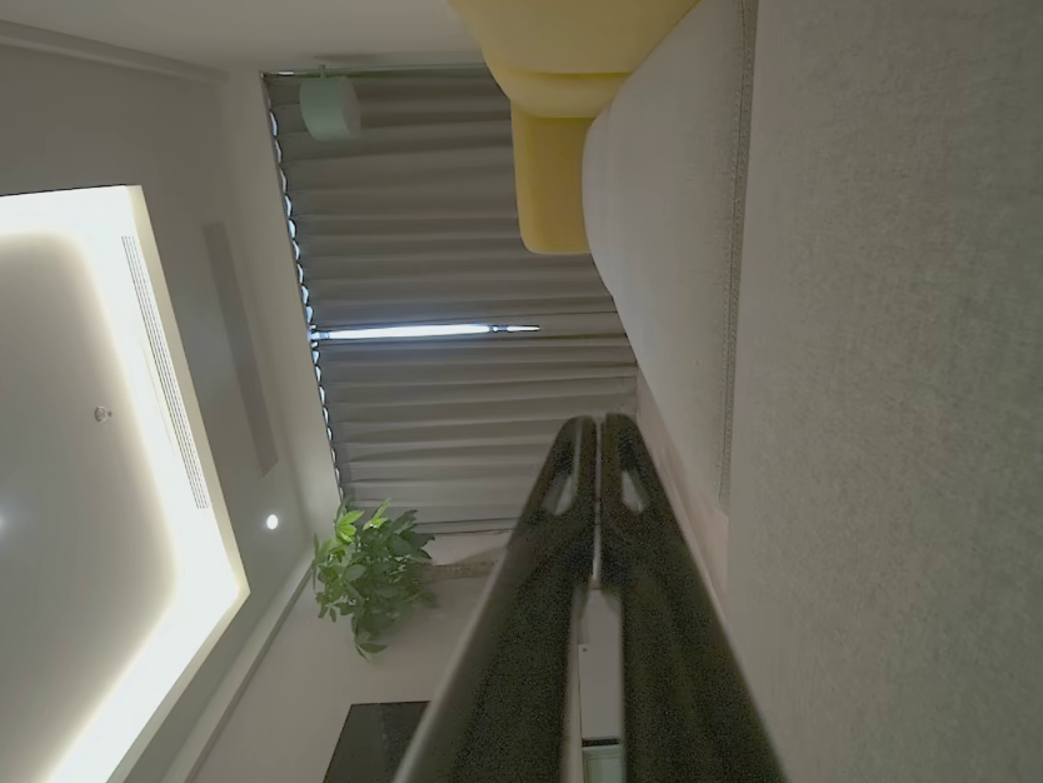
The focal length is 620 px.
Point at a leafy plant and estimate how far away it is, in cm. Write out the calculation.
Pixel: (372, 559)
Edges: (319, 615), (418, 531)
Apparent size = √((418 − 319)² + (615 − 531)²) = 130 px
True size ≈ 70.7 cm
Distance = focal length × true size / apparent size = 620 × 70.7 / 130 = 337.2 cm
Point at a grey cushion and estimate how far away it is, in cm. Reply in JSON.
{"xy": [667, 140], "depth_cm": 70.8}
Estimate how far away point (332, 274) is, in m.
3.662
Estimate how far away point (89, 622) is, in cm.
227.1
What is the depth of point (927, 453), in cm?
18.9
